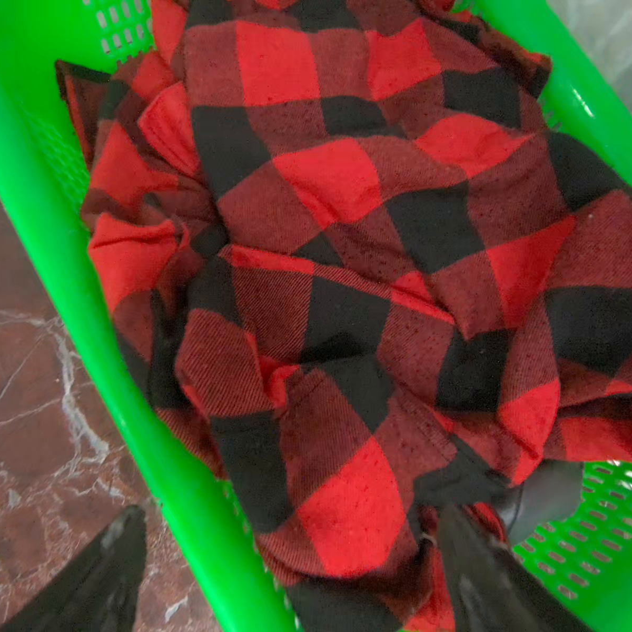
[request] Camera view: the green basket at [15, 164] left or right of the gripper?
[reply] left
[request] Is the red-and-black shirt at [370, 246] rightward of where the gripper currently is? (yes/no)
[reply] Yes.
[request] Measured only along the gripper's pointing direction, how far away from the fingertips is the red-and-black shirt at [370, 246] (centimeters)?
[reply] 11.5
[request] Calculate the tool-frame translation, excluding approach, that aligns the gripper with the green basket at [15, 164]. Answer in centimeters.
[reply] left by 10.3; up by 7.6
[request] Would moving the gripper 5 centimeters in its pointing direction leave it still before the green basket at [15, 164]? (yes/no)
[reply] Yes.
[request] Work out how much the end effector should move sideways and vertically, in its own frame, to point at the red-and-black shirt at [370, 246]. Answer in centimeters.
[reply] right by 4.4; up by 3.7
